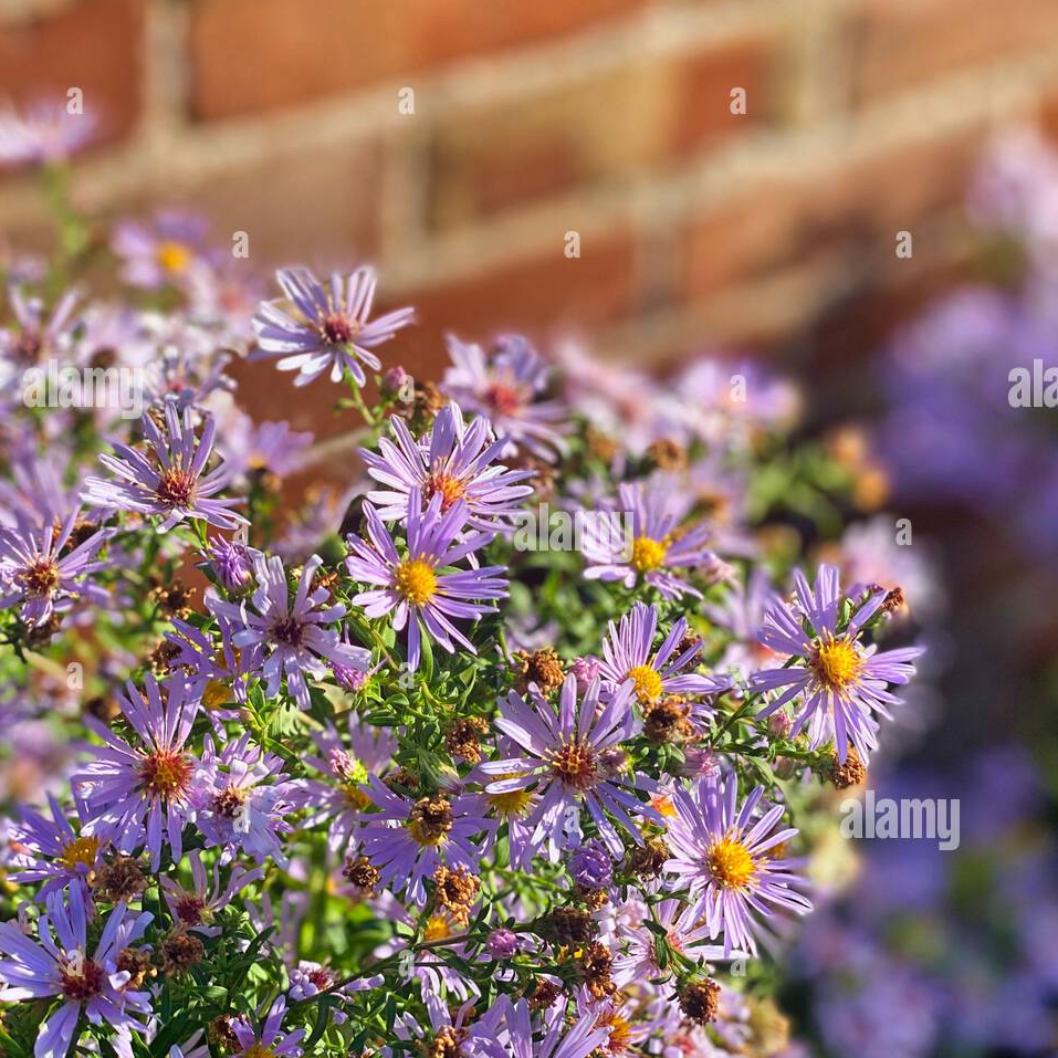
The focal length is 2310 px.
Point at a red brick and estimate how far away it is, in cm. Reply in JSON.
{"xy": [596, 129], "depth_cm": 127.8}
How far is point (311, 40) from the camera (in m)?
1.169
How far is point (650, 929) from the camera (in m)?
0.729
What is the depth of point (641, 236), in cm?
131.9
